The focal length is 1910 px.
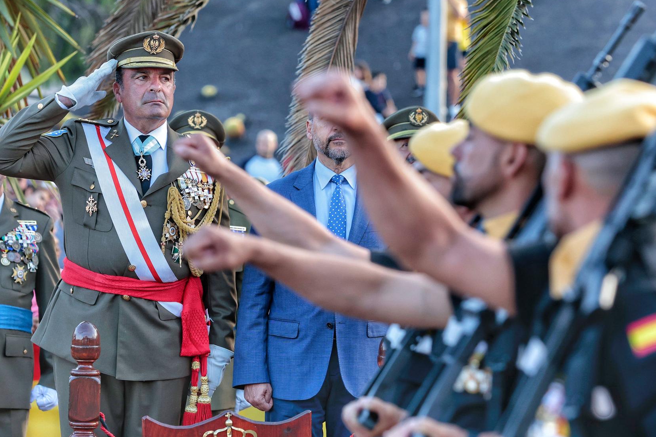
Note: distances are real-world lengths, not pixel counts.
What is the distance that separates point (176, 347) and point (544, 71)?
20977 millimetres

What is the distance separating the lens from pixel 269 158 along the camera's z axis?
62.1 feet

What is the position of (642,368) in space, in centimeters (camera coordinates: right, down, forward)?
(47, 23, 287)

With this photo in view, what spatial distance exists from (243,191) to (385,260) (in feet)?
1.59

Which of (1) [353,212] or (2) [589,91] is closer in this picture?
(2) [589,91]

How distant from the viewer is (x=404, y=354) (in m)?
4.64

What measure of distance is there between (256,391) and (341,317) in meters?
0.48

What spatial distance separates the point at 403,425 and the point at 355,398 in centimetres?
463

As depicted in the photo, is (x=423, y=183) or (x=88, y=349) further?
(x=88, y=349)

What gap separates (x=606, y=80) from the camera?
89.8ft

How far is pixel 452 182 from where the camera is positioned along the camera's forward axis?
4419 millimetres

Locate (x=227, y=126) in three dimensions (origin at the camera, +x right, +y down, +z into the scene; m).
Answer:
(-1.41, -1.30, 26.79)

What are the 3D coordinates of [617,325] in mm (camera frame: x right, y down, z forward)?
(457, 169, 3009)

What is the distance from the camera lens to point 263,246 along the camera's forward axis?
3.58m

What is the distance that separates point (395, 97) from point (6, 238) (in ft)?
63.8

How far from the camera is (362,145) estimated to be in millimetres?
3146

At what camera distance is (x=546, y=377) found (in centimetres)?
313

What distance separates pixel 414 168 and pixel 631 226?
10.2 feet

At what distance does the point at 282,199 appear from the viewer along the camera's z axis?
4.88 m

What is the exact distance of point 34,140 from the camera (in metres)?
8.01

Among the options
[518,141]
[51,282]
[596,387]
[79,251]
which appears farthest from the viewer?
[51,282]

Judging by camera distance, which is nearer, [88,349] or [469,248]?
[469,248]

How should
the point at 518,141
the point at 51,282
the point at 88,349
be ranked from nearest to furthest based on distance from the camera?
the point at 518,141 < the point at 88,349 < the point at 51,282
